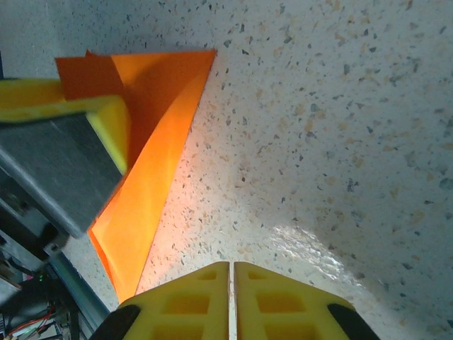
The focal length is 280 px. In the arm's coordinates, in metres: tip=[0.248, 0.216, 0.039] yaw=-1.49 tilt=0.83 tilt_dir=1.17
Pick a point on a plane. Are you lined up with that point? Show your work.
Plane: at (158, 163)
Going straight down, the gripper lands at: (283, 249)
Offset right in the picture ≈ -0.082 m
Offset up in the picture ≈ 0.033 m
Picture right, in the arm's axes = (cos(yaw), sin(yaw)) = (cos(-1.49), sin(-1.49)) = (0.081, -0.997)
Picture up, in the arm's axes = (-sin(yaw), cos(yaw)) = (0.997, 0.081)
Move = offset right * picture right + offset up * picture up = -0.082 * (0.081, -0.997) + 0.033 * (0.997, 0.081) = (0.026, 0.084) m
Target = tip + move = (0.248, 0.216) + (0.026, 0.084) = (0.274, 0.300) m
Distance to move = sqrt(0.026^2 + 0.084^2) = 0.088 m
Lined up (within 0.02 m)? 0.088 >= 0.02, so no
